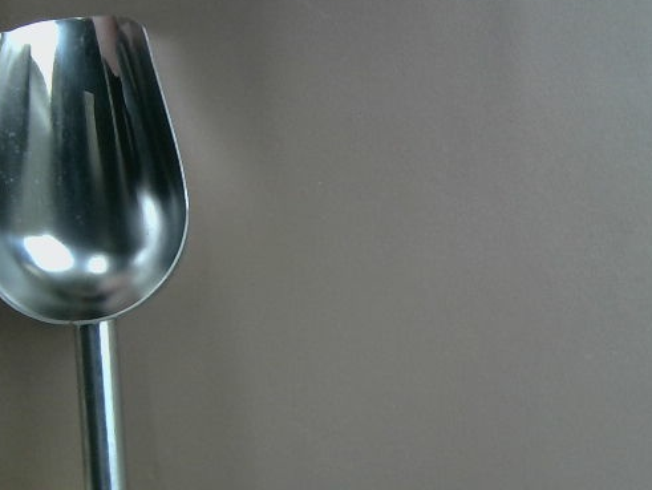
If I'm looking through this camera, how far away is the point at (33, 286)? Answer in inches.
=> 11.4 in
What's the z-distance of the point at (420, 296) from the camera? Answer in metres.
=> 0.330 m
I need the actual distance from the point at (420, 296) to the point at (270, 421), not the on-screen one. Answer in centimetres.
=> 10.7 cm
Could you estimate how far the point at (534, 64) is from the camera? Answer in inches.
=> 12.3 in
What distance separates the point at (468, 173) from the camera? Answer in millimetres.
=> 320 mm
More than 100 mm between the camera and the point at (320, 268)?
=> yes
